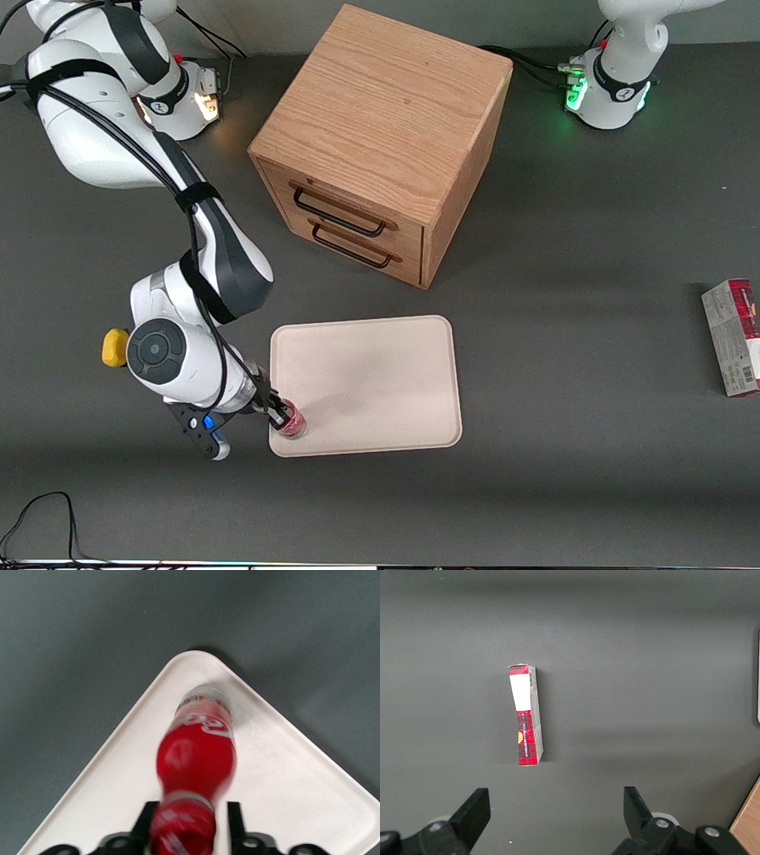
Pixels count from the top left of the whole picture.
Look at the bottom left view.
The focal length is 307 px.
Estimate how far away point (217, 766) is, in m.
0.165
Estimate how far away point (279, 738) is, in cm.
29.2
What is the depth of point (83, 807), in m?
0.337
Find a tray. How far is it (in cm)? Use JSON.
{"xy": [299, 786], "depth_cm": 30.0}
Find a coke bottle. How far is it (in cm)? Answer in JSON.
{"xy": [195, 753], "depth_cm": 16.5}
